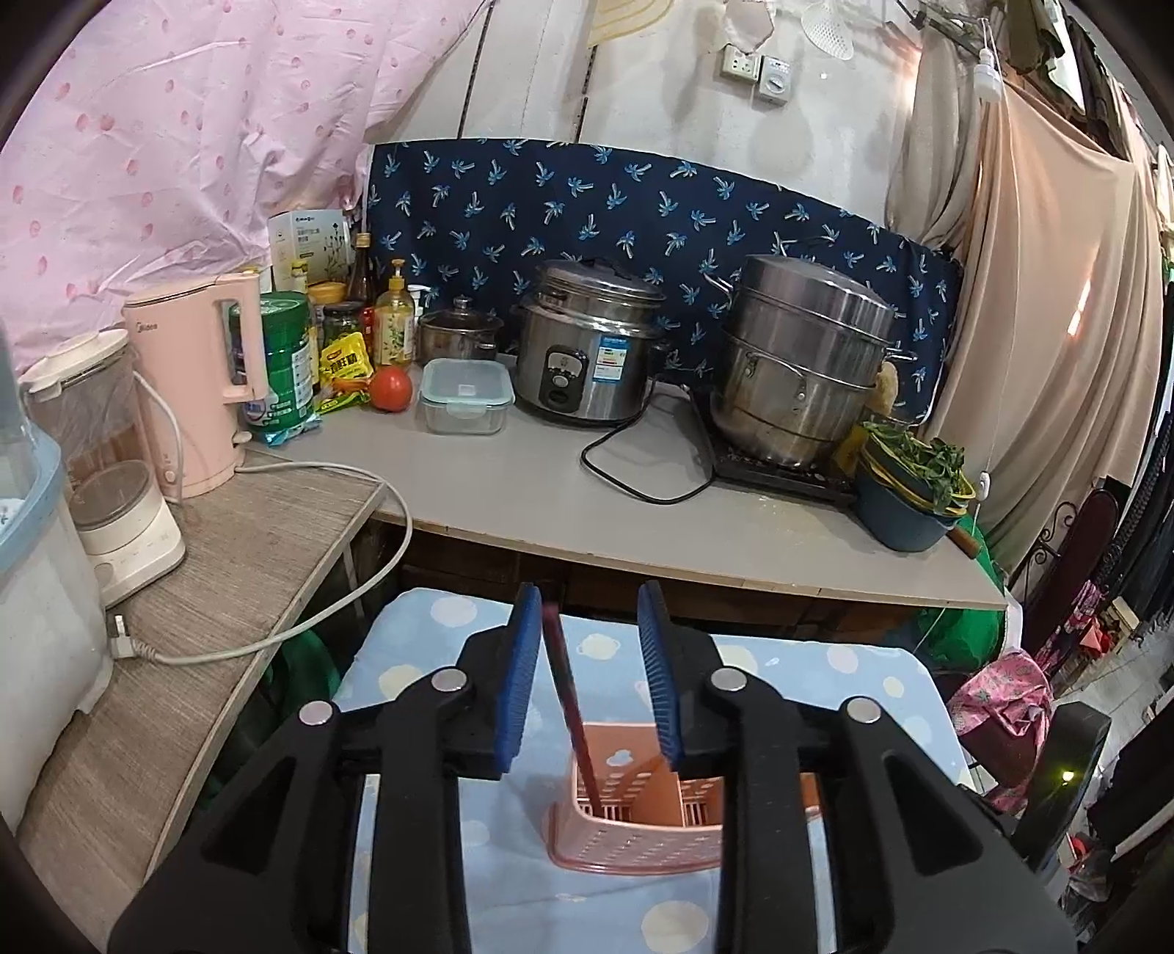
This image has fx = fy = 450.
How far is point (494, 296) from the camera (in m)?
0.97
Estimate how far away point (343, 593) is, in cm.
54.4
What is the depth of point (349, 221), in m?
0.84
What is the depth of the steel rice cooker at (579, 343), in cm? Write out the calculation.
Actual size ≈ 22.6 cm
Opposite edges: (520, 336), (653, 352)
Size in the image = √((653 - 520)² + (352 - 336)²) = 134 px
Distance from the camera = focal length × actual size / size in the image = 450 × 22.6 / 134 = 75.9 cm
